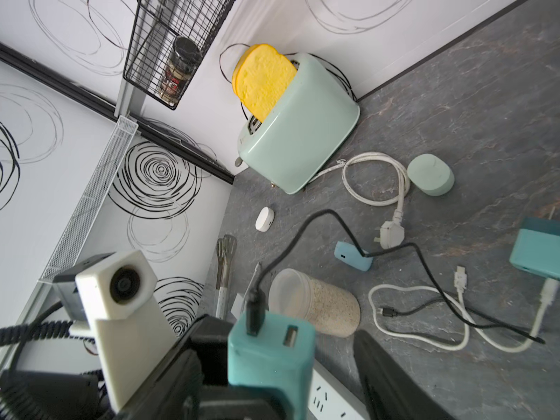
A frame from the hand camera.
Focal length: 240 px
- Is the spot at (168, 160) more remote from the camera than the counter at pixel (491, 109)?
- Yes
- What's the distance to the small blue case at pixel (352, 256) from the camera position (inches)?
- 14.9 in
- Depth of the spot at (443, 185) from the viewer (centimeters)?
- 32.5 cm
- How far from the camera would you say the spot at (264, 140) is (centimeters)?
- 48.3 cm
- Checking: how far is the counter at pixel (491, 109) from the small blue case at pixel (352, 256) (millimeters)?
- 281 mm
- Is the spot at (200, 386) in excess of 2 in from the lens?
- Yes
